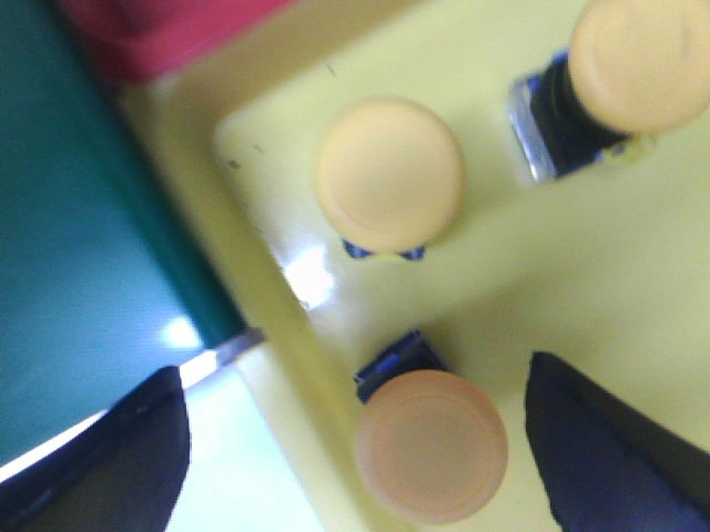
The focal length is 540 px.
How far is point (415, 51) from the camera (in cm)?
21.2
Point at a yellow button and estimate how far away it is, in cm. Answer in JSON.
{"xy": [391, 160], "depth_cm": 13.5}
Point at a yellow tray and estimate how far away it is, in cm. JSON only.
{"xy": [582, 266], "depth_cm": 20.6}
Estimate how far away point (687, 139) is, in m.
0.205
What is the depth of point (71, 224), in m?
0.147
